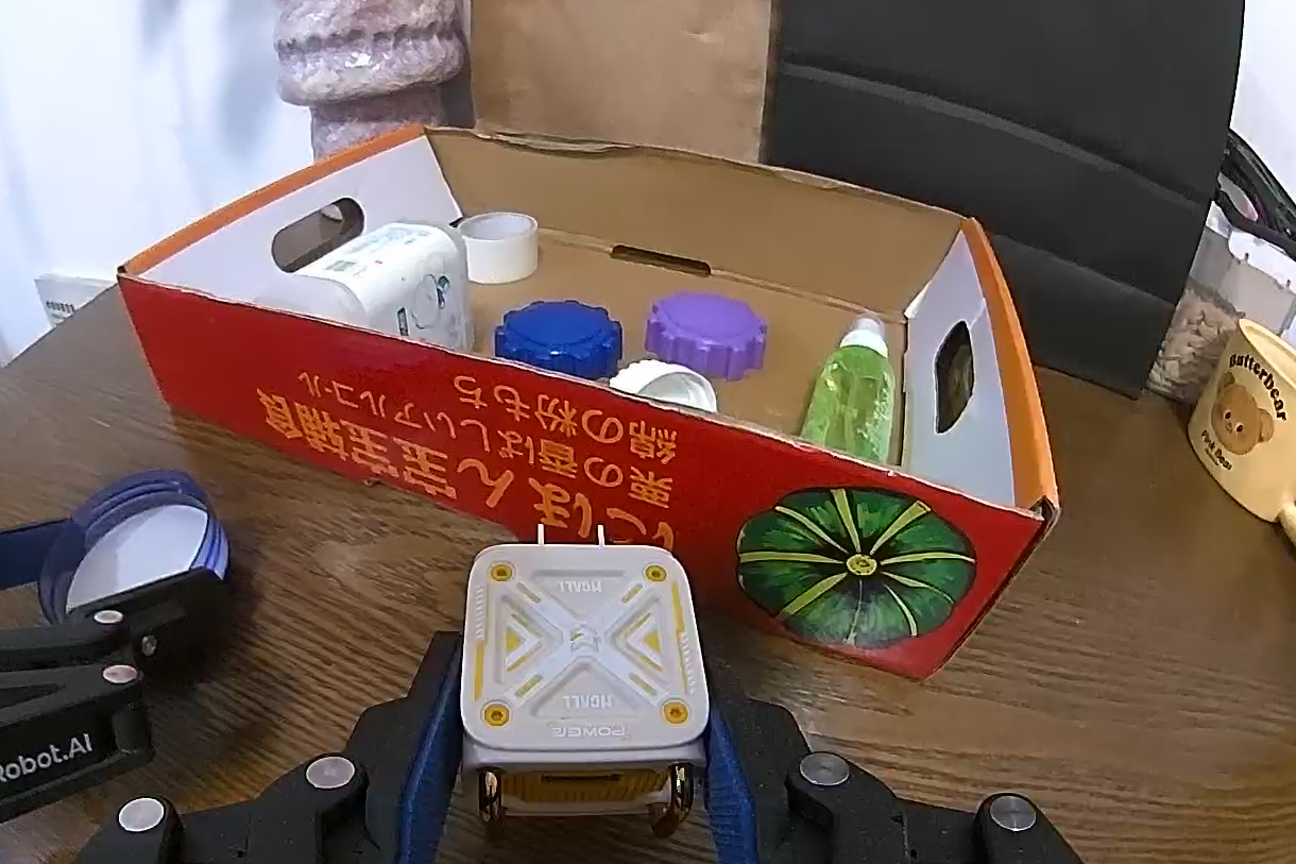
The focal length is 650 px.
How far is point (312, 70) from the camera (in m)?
0.327
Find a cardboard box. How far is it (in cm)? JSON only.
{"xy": [866, 562], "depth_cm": 14.1}
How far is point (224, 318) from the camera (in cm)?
18.7
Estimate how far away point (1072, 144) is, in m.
0.222
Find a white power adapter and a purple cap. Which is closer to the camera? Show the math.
White power adapter: pixel (583, 663), depth ≈ 9.9 cm
Purple cap: pixel (706, 332), depth ≈ 26.1 cm
Compare the depths: 9.9 < 26.1
Answer: white power adapter
